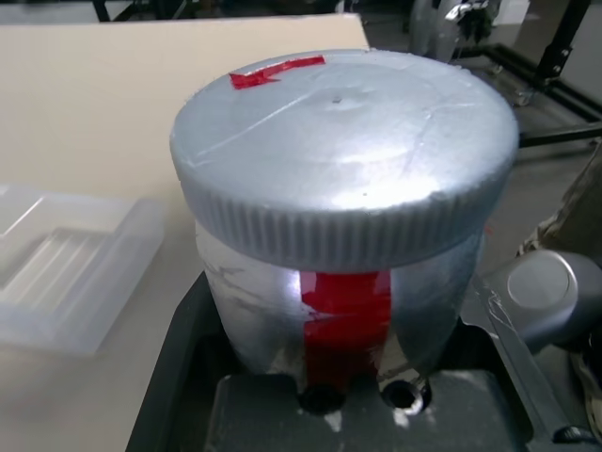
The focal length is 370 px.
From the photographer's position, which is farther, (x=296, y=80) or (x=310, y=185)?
(x=296, y=80)

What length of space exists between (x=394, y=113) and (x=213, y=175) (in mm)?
32

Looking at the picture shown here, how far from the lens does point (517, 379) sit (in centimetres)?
6.9

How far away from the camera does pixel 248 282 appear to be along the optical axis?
64mm

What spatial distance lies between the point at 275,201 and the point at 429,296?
0.03 meters

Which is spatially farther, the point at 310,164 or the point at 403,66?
the point at 403,66

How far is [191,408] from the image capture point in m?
0.07

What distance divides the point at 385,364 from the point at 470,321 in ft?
0.07

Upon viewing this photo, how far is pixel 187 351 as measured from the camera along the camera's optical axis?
0.247 ft

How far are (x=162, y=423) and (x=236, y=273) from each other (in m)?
0.03

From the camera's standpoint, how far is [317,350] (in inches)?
2.67

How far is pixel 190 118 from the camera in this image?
0.07 meters

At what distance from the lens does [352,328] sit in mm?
64

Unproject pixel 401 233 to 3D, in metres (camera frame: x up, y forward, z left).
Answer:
(-0.001, 0.052, -0.014)

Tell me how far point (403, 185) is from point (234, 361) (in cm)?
5.9

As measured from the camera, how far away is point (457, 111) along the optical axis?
6.3cm

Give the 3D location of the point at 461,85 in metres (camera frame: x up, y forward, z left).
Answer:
(0.027, 0.070, -0.030)

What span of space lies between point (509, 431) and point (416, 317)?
0.02m

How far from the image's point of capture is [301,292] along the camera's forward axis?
0.198 feet

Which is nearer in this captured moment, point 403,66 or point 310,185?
point 310,185

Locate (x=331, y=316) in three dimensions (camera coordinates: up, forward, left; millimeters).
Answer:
(-15, 62, -5)
